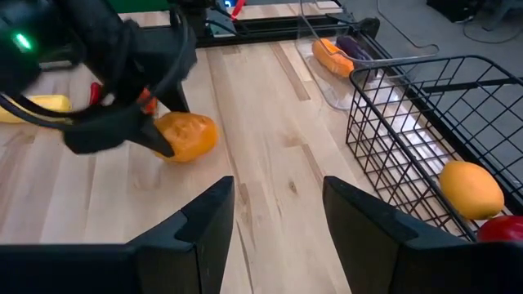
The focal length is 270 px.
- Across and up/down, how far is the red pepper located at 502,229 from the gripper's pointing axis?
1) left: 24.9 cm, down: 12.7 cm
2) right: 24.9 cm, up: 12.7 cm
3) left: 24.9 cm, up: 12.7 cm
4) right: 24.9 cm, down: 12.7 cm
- 4)
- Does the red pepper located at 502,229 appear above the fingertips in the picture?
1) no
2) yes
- 1)
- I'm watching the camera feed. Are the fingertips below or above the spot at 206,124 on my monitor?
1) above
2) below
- 2)
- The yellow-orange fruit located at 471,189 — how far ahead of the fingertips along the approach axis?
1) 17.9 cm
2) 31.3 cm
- 1)
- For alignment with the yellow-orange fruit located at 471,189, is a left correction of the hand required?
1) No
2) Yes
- 1)
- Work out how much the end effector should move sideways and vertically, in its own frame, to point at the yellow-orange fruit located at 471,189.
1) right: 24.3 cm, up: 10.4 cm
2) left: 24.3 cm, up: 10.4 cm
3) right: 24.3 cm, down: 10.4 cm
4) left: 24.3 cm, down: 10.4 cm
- 3)
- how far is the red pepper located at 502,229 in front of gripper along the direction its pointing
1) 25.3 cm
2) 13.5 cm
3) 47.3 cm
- 2)
